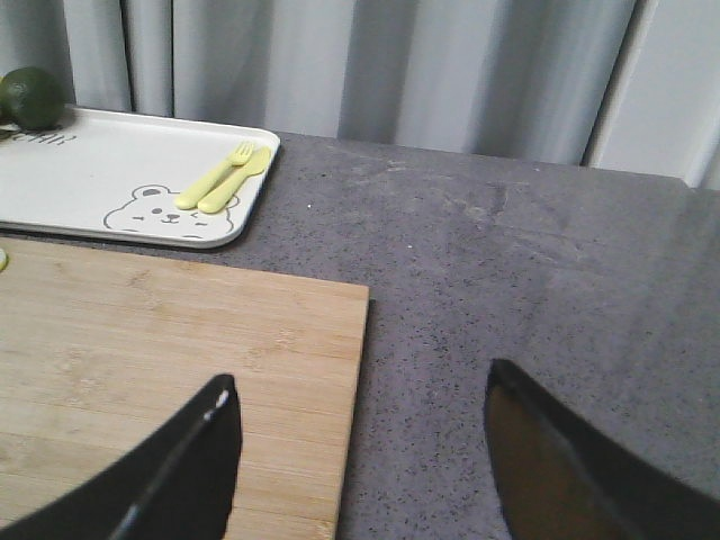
the wooden cutting board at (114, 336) distance from lens	369 millimetres.
the wooden cutting board left/right from fingers	Left: 165 millimetres.
